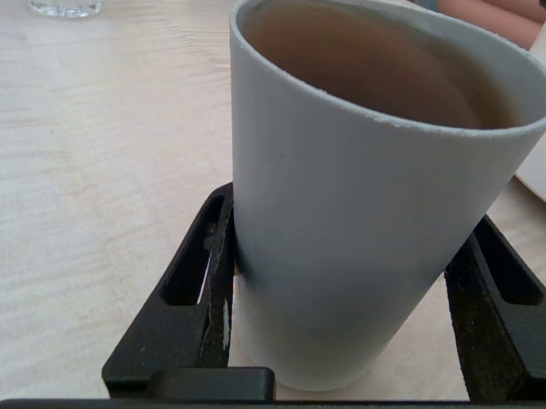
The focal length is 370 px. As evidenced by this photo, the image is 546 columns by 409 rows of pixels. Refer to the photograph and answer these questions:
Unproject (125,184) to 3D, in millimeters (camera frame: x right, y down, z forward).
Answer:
(-78, -10, 203)

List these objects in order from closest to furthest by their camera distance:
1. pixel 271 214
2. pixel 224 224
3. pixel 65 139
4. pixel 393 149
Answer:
pixel 393 149, pixel 271 214, pixel 224 224, pixel 65 139

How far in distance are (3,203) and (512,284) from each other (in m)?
0.209

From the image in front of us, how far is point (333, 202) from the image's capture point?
0.062 metres

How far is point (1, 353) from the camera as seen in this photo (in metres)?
0.131

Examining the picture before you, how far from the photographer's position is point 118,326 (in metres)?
0.143

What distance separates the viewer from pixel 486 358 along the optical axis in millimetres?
71

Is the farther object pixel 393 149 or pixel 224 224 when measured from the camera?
pixel 224 224

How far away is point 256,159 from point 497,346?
5.8 centimetres

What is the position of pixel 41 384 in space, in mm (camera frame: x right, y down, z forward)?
(-75, 59, 125)

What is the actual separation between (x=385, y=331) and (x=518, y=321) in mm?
38

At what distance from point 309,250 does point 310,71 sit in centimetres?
5.7

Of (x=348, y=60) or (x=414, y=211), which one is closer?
(x=414, y=211)

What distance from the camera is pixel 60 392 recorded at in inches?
4.84

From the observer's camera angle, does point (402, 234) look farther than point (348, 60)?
No

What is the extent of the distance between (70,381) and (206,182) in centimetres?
11.5

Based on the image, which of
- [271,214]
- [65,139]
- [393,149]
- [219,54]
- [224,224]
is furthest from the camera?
[219,54]

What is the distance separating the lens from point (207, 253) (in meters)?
0.096

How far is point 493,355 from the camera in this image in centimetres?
6.9

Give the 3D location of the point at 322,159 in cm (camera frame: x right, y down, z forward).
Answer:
(0.8, -0.7, 5.7)

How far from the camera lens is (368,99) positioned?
0.111m

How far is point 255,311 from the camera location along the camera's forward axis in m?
0.104
